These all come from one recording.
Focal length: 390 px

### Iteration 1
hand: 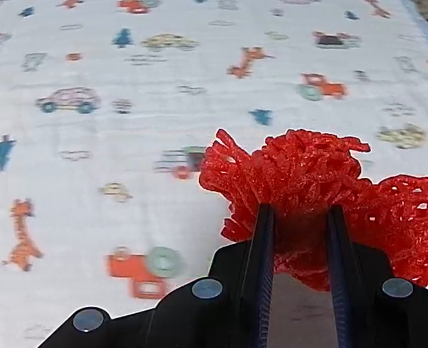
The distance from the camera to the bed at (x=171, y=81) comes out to 31.9 cm.
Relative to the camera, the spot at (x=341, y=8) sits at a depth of 41.7 cm.
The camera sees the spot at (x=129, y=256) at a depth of 23.0 cm.
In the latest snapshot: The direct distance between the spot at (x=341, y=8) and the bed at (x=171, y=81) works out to 24.3 cm.
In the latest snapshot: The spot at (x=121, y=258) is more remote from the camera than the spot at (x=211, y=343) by 15.9 cm.

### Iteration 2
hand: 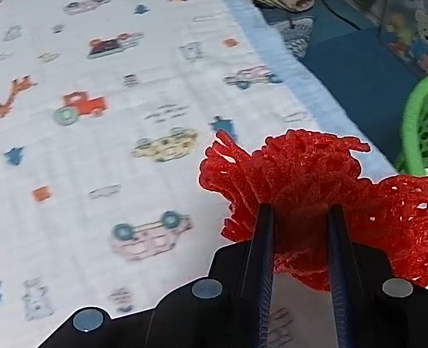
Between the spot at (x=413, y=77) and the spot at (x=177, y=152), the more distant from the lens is the spot at (x=413, y=77).
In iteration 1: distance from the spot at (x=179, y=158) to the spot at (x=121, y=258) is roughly 8.4 cm

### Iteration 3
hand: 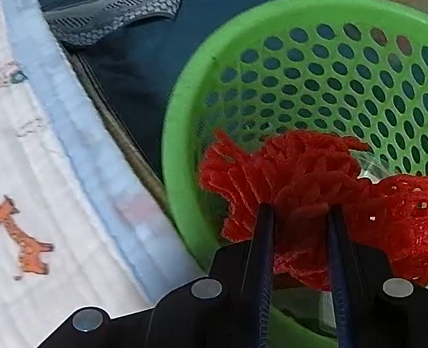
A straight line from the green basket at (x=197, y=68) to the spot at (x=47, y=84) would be 10.3 cm long.
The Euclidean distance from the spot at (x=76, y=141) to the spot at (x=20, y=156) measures 3.8 cm.
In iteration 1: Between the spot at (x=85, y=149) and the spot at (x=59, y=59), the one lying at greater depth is the spot at (x=59, y=59).

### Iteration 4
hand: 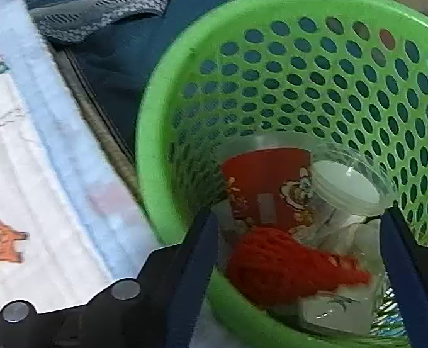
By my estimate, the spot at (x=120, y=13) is 67.8 cm from the camera.

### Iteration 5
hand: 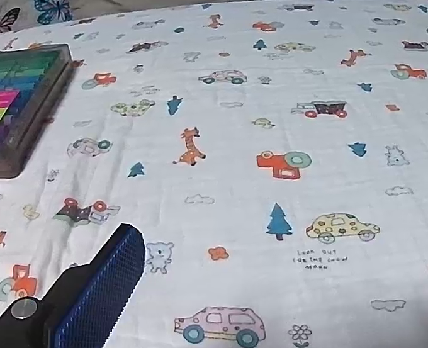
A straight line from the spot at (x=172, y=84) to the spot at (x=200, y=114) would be 7.1 cm long.
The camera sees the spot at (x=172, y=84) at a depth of 43.0 cm.
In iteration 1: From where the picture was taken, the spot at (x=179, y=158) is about 27.4 cm away.

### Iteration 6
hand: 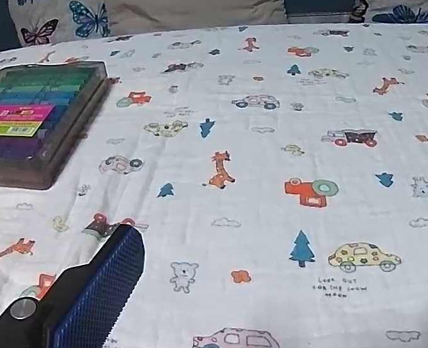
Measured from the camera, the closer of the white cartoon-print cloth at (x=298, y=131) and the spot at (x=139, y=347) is the spot at (x=139, y=347).
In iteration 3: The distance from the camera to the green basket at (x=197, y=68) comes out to 22.3 cm.
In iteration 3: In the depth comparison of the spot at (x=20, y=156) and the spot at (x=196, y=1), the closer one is the spot at (x=20, y=156).
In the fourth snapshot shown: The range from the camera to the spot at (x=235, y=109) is 32.4 cm.
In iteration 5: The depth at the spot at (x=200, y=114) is 38.3 cm.
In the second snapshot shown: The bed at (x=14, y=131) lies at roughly 28.8 cm from the camera.
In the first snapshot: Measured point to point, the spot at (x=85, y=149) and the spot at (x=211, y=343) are 22.8 cm apart.
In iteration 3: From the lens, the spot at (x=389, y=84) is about 31.3 cm away.
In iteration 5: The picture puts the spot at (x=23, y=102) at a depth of 36.8 cm.
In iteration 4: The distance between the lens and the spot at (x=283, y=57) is 30.2 cm.
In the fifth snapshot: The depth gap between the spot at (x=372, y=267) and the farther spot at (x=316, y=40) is 24.0 cm.
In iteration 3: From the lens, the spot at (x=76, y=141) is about 21.5 cm away.
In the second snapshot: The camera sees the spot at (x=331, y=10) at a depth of 93.4 cm.
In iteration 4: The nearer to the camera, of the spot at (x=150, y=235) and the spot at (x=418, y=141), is the spot at (x=150, y=235).
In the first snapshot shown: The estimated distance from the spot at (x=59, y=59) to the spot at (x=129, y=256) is 20.0 cm.
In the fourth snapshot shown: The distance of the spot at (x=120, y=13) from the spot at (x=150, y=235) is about 61.4 cm.
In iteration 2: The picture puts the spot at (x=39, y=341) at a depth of 20.2 cm.
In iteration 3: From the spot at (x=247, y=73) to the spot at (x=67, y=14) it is 60.4 cm.
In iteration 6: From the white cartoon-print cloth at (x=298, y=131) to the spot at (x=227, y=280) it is 18.4 cm.
